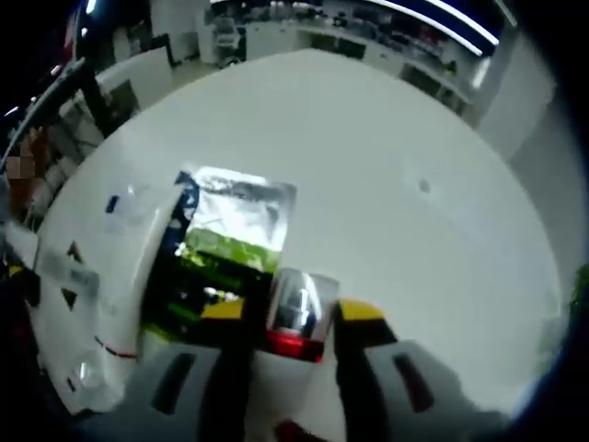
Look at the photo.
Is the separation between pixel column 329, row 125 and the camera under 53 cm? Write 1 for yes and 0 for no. 1
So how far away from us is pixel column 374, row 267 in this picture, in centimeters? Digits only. 15.0
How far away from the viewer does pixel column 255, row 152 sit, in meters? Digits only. 0.203
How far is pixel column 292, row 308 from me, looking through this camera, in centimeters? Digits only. 9.2
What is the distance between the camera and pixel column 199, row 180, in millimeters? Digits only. 177
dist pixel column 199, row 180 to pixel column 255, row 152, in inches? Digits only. 2.7
